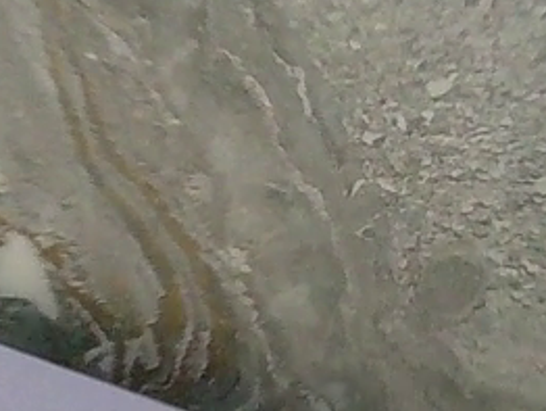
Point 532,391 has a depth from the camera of 5.3in.
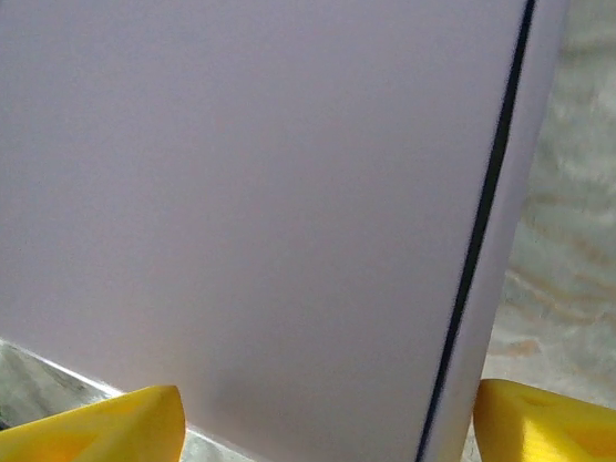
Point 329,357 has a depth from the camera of 3.9in.
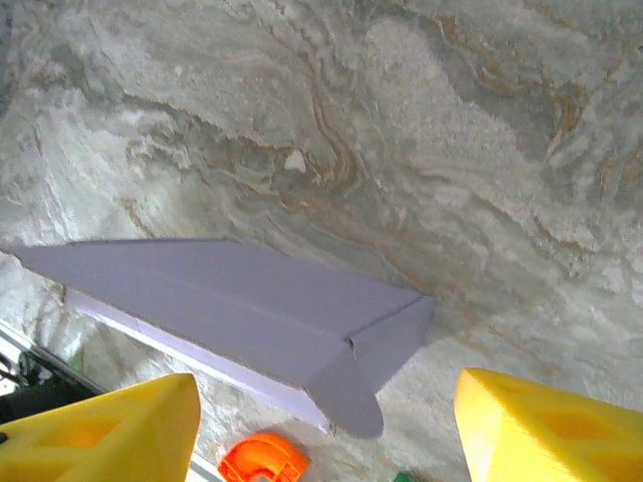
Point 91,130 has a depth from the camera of 18.5in.
